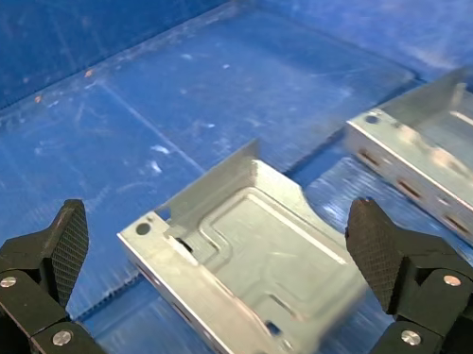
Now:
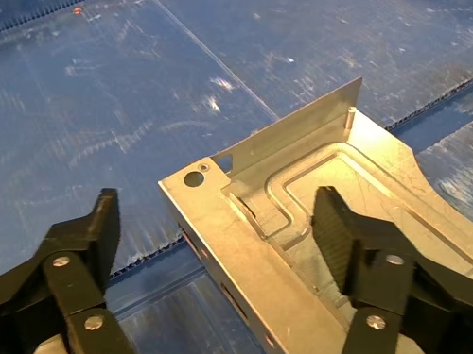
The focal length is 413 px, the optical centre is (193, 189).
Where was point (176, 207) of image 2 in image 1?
[132, 251]
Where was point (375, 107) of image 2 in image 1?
[275, 156]
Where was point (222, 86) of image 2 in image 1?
[161, 151]
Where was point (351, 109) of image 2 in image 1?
[253, 162]
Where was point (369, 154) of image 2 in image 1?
[270, 193]
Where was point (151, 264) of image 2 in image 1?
[120, 296]
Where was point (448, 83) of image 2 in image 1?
[326, 132]
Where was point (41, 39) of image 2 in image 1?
[10, 126]
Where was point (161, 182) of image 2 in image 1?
[119, 234]
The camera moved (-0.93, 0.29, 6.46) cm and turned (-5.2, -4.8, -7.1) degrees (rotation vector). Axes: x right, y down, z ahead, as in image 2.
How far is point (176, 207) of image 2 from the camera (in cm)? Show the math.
Match in image 1: (132, 251)
Lens distortion: small
With the camera's turn undone = (132, 251) rotated by (5.2, 4.8, 7.1) degrees = (163, 207)
Disparity in x = 163 - 176 = -13 px
Pixels from centre = 163 - 193 = -30 px
Depth = (focal length * move right - pixels from centre * move ahead) / disparity = (413 * (-0.93) - (-30) * 6.46) / (-13) = (-384.09 - (-193.8)) / (-13) = -190.29 / (-13) = 14.6 cm
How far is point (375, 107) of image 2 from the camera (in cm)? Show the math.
Match in image 1: (275, 156)
Lens distortion: small
With the camera's turn undone = (275, 156) rotated by (5.2, 4.8, 7.1) degrees = (319, 130)
Disparity in x = 319 - 375 = -56 px
Pixels from centre = 319 - 193 = 126 px
Depth = (focal length * move right - pixels from centre * move ahead) / disparity = (413 * (-0.93) - 126 * 6.46) / (-56) = (-384.09 - 813.96) / (-56) = -1198.05 / (-56) = 21.4 cm
